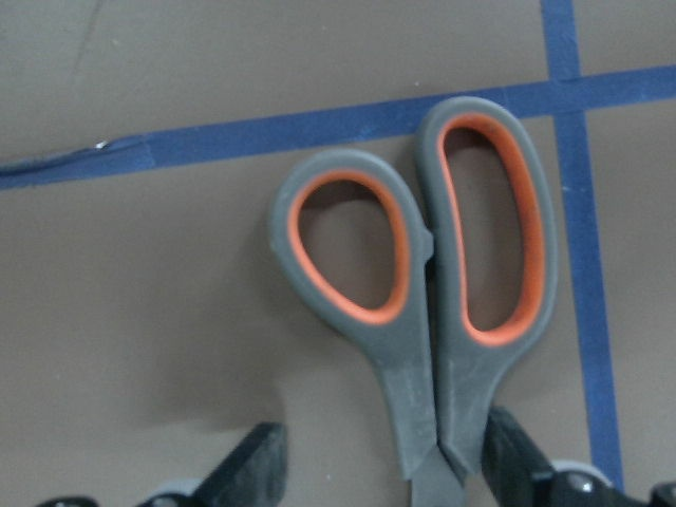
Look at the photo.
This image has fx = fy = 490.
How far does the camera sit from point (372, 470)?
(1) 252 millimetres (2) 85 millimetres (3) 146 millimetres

(3)

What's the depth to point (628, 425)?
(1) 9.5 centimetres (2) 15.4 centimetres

(2)

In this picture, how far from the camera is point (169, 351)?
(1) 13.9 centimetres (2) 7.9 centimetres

(1)

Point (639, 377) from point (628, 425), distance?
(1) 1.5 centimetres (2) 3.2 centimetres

(1)

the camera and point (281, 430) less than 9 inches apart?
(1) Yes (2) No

(1)

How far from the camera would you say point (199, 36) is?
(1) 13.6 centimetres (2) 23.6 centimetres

(1)

